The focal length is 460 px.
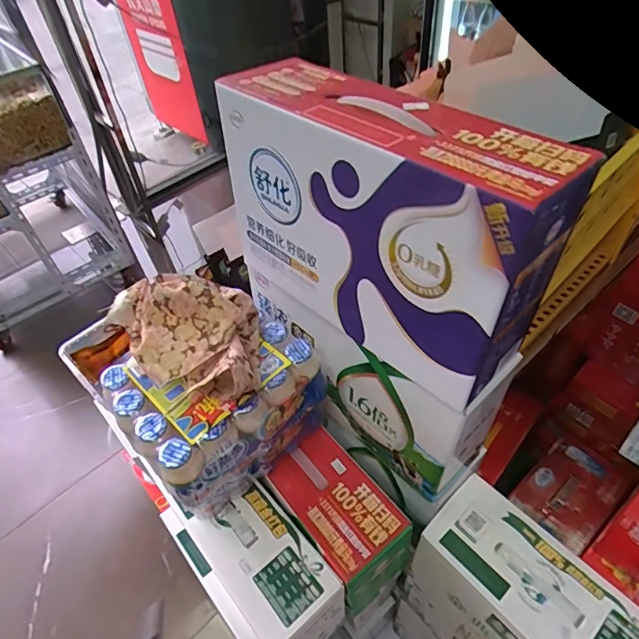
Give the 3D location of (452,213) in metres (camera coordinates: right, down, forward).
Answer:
(0.091, -0.073, 0.318)

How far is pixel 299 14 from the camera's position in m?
2.12

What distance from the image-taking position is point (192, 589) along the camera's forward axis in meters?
1.17

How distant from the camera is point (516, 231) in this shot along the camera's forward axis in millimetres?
292

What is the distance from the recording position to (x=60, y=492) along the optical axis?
1.35 metres

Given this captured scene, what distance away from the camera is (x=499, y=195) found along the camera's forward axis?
0.29 m

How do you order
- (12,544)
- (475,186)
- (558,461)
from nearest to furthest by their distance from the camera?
(475,186) → (558,461) → (12,544)

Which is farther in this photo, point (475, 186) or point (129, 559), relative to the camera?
point (129, 559)

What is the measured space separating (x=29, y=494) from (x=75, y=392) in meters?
0.32

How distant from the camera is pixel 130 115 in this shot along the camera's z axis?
240.2cm

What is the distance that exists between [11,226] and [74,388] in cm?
53.7

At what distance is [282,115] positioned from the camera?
385mm

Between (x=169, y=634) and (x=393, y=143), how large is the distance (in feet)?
4.15

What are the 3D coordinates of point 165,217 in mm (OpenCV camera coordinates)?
(-749, -493, 2254)

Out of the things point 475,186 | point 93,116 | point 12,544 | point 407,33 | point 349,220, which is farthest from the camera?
point 407,33

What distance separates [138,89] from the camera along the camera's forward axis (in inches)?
91.97

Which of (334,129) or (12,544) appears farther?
(12,544)

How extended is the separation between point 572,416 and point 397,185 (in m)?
0.90

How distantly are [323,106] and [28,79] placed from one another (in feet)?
3.78

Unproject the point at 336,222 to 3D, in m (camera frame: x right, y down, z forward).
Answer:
(0.015, -0.086, 0.412)

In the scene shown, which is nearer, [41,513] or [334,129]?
[334,129]

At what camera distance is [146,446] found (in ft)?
1.57

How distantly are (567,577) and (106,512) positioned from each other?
47.42 inches
